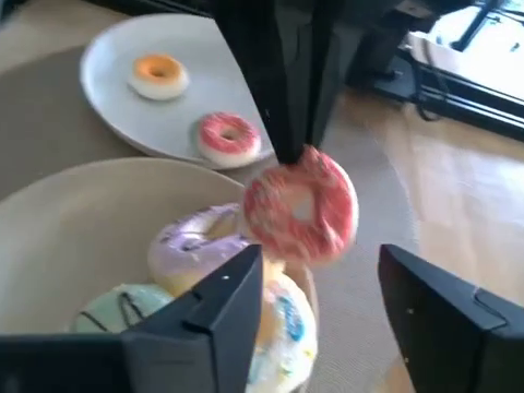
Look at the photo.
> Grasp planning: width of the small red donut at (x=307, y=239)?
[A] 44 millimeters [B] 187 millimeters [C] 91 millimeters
[A]
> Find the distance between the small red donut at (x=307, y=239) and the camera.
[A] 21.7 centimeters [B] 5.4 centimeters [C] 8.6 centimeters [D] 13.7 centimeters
[D]
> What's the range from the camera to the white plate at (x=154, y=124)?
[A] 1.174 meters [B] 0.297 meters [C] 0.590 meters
[B]
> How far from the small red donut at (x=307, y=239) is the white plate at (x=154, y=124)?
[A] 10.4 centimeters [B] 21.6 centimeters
[B]
